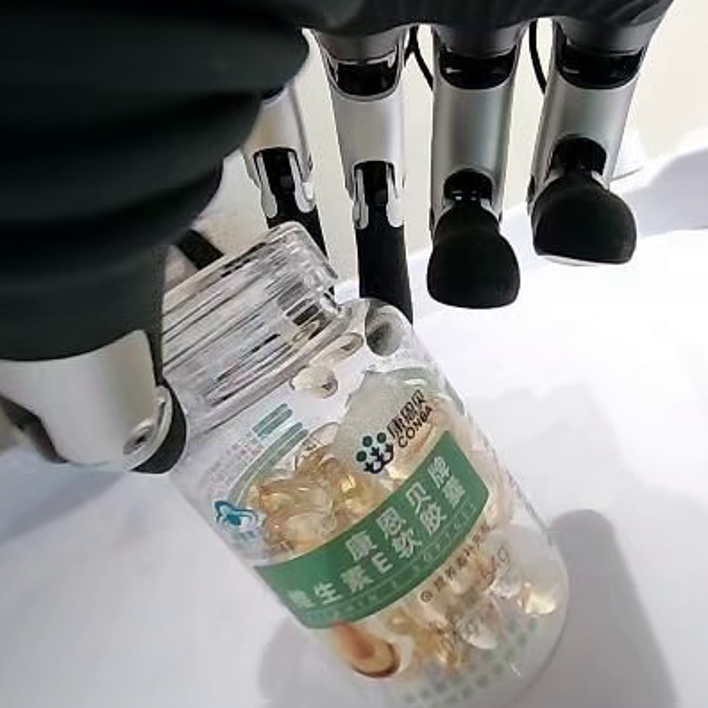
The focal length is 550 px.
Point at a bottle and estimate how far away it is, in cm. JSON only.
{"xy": [387, 565], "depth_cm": 8.2}
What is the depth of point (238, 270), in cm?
8.4
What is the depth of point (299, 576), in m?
0.080
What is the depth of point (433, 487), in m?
0.085
